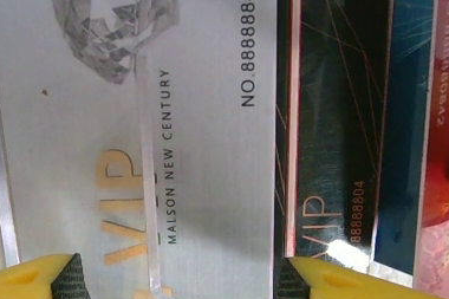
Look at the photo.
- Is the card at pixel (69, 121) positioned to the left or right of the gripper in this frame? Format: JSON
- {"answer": "left"}
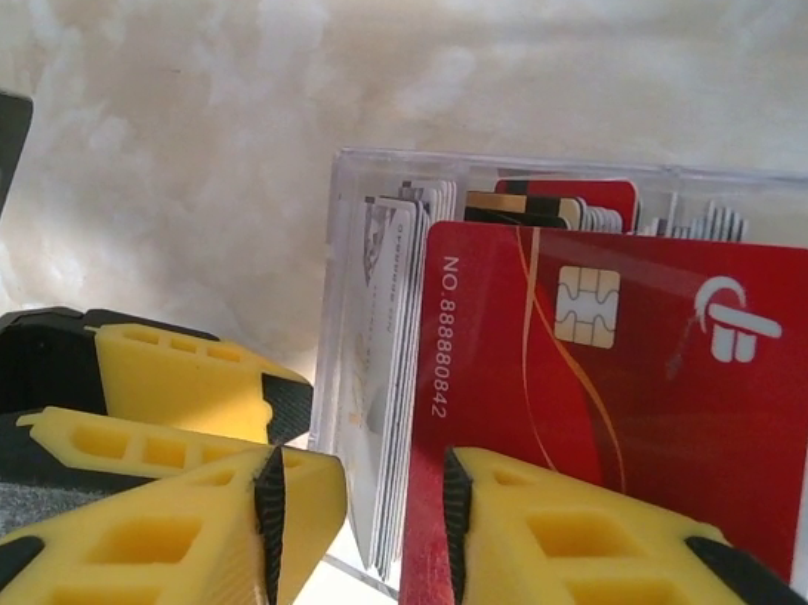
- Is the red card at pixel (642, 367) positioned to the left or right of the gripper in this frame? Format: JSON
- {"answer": "right"}
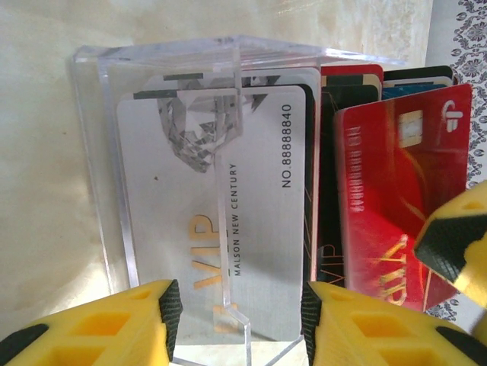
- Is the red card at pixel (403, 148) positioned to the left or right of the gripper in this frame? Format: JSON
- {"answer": "right"}
